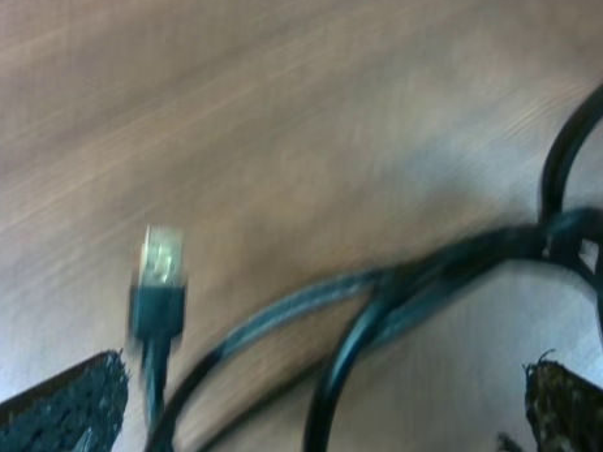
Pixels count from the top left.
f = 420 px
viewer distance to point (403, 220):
0.224 metres
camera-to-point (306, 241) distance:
0.214 metres
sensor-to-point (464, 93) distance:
0.251 metres
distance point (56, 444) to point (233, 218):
0.142 metres
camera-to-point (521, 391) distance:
0.208 metres
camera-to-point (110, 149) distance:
0.213 metres
